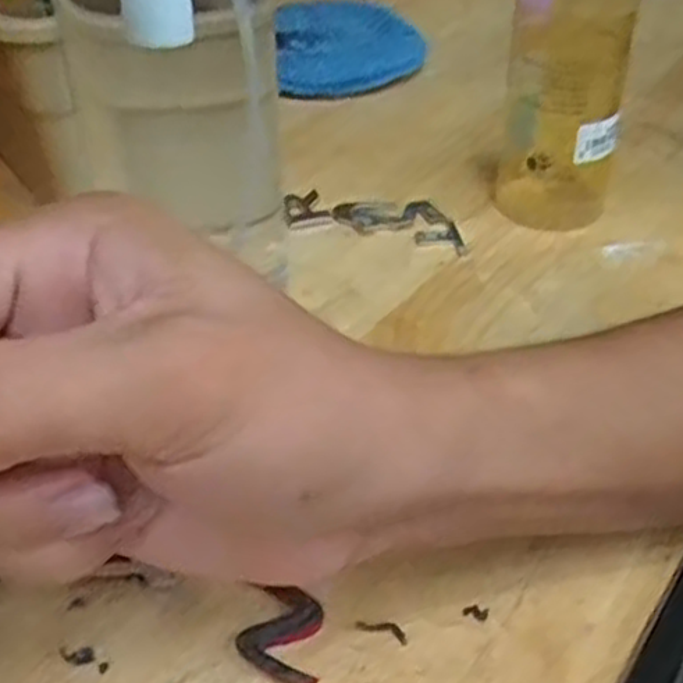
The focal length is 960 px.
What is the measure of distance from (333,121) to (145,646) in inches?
12.79

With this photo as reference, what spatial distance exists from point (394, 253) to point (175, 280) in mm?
220

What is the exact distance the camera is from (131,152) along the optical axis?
1.070 ft

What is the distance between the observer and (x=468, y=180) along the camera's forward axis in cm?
46.0

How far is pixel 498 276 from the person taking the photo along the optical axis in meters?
0.404

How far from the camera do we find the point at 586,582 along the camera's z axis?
0.278 meters

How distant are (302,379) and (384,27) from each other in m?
0.426

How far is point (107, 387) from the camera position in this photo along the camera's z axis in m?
0.179

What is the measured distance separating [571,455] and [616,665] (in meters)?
0.066

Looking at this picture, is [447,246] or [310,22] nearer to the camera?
[447,246]

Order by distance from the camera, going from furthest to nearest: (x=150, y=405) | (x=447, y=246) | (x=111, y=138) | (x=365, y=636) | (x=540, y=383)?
(x=447, y=246)
(x=111, y=138)
(x=365, y=636)
(x=540, y=383)
(x=150, y=405)

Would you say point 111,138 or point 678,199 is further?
point 678,199

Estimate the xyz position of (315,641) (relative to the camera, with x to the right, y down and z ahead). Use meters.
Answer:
(-0.007, 0.082, 0.265)

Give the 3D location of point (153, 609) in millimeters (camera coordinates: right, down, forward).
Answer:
(-52, 75, 275)

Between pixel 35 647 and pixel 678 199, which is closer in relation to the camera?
pixel 35 647

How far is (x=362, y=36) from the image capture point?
0.570 metres

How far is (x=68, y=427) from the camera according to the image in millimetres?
179

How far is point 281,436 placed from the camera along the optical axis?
0.633ft

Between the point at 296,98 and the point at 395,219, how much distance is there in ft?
0.446

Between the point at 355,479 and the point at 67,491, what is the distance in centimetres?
5.9

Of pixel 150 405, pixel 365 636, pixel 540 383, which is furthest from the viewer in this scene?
pixel 365 636

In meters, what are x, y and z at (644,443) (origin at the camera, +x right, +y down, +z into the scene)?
(0.080, 0.027, 0.248)

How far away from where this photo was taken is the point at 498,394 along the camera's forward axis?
0.232m
